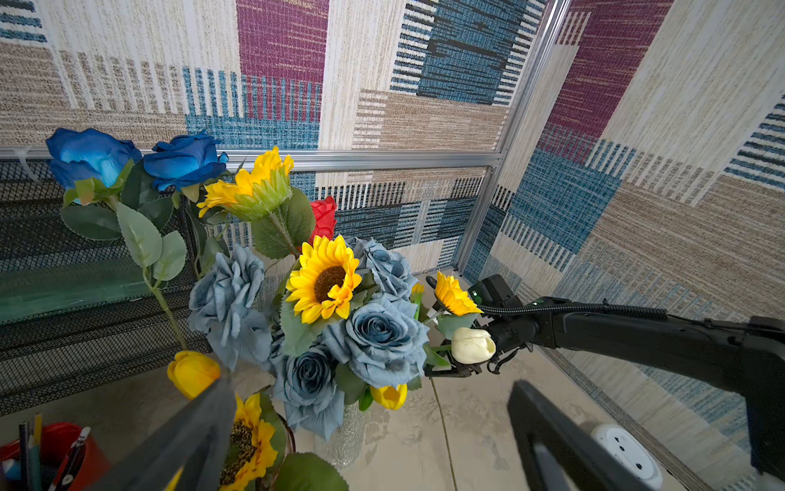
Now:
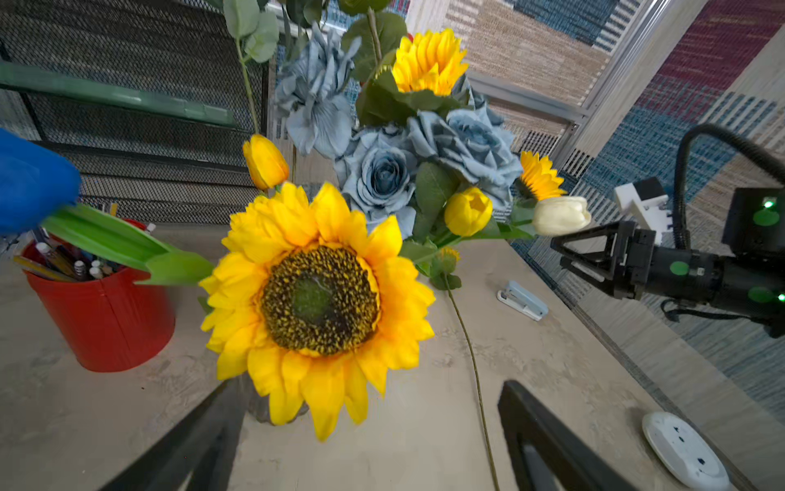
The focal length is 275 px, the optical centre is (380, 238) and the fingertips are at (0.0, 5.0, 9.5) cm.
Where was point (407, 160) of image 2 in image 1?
[325, 359]
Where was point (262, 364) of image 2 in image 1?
out of view
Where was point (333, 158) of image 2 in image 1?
[258, 363]
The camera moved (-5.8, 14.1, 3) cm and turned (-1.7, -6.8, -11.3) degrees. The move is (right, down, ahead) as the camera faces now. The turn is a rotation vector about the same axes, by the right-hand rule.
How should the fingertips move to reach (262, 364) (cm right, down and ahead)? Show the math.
Match in image 1: out of view, so can't triangulate
Depth ≈ 11.7 cm
Right of the camera ≈ -5.0 cm
Down from the camera ≈ 5.0 cm
Offset = (right, down, depth) − fingertips = (-5.0, 5.0, 11.7) − (0.0, 5.0, 9.5) = (-5.0, 0.0, 2.2) cm
If I closed now, would that point be between the fingertips? no
